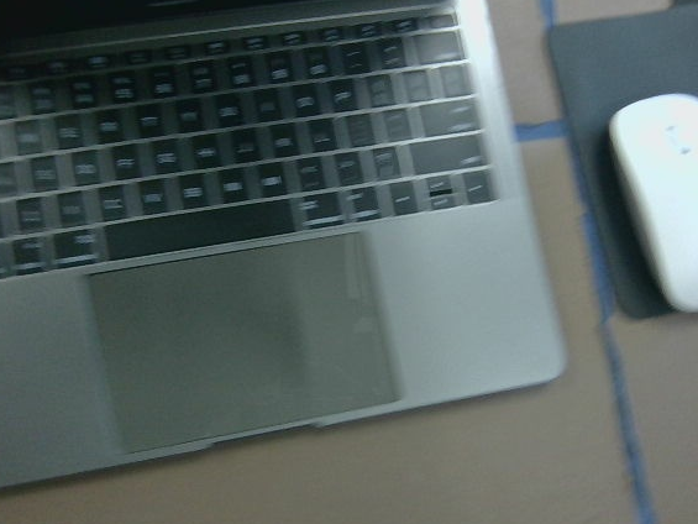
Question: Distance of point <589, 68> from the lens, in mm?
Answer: 305

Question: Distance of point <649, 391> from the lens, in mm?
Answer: 289

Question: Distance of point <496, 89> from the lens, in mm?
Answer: 293

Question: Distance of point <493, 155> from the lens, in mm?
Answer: 291

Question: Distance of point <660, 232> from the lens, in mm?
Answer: 281

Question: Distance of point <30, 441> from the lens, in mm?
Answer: 269

